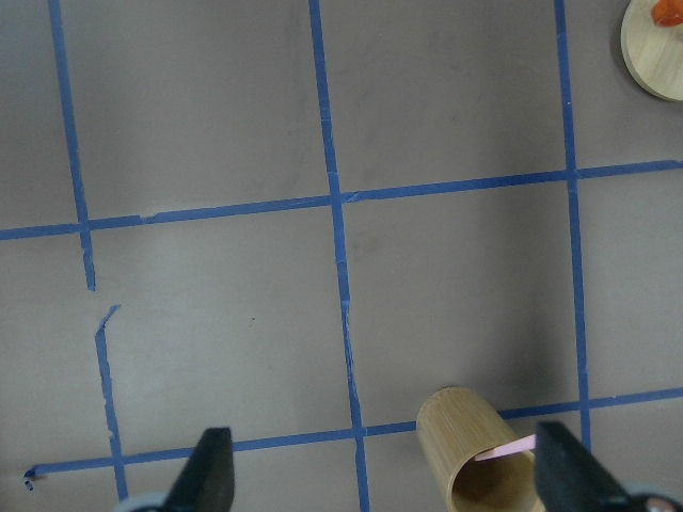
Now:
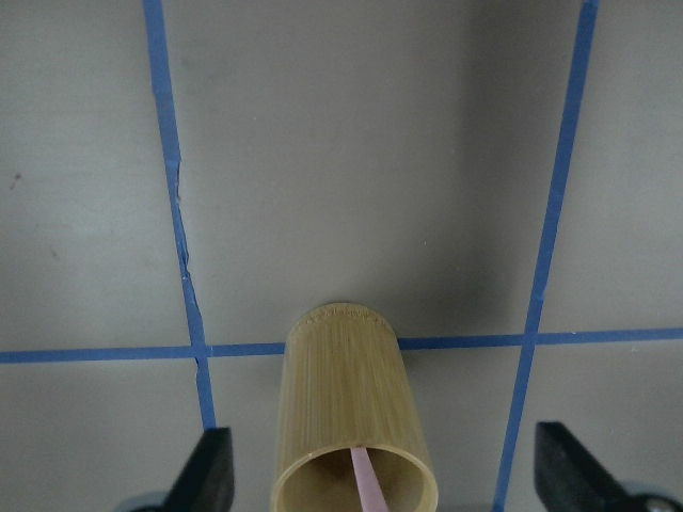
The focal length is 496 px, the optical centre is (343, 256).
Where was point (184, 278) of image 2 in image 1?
[349, 378]
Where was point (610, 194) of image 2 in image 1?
[613, 297]
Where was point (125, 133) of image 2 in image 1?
[318, 287]
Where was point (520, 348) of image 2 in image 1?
[579, 412]
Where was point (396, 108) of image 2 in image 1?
[473, 258]
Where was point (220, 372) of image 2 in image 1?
[371, 448]
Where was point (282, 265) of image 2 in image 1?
[411, 362]
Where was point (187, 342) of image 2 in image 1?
[349, 426]
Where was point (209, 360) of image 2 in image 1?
[364, 438]
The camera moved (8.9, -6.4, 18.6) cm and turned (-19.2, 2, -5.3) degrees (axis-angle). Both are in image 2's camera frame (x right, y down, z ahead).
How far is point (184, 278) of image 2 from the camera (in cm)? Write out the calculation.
Match in image 1: (349, 378)
Lens distortion: small
Corrected for the turn = (349, 378) rotated by (19.2, -2, 5.3) degrees = (328, 209)
Parallax in x = 328 - 184 = 144 px
Pixels from centre = 328 - 343 = -15 px
Depth = (focal length * move right - pixels from centre * move ahead) / parallax = (496 * 8.9 - (-15) * 18.6) / 144 = (4414.4 - (-279)) / 144 = 4693.4 / 144 = 32.6 cm
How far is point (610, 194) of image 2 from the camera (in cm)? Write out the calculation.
Match in image 1: (613, 297)
Lens distortion: small
Corrected for the turn = (613, 297) rotated by (19.2, -2, 5.3) degrees = (599, 154)
Parallax in y = 154 - 194 = -40 px
Pixels from centre = 154 - 256 = -102 px
Depth = (focal length * move down - pixels from centre * move ahead) / parallax = (496 * (-6.4) - (-102) * 18.6) / (-40) = (-3174.4 - (-1897.2)) / (-40) = -1277.2 / (-40) = 31.9 cm
